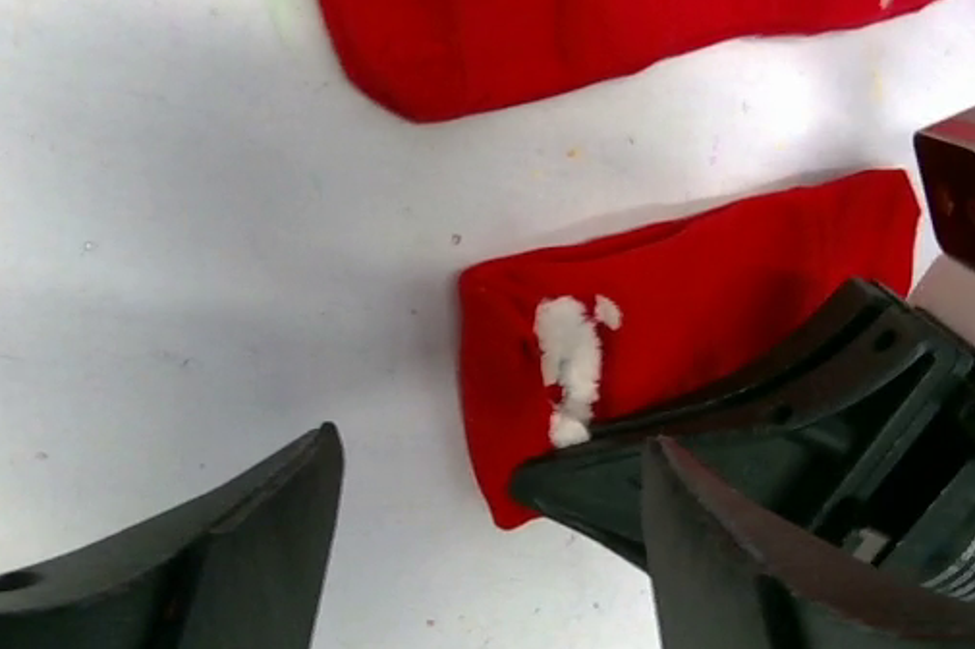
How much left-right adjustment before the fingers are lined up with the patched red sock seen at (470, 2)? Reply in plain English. Roughly 0.007 meters left.
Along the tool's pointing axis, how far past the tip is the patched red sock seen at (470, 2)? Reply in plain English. Approximately 0.094 meters.
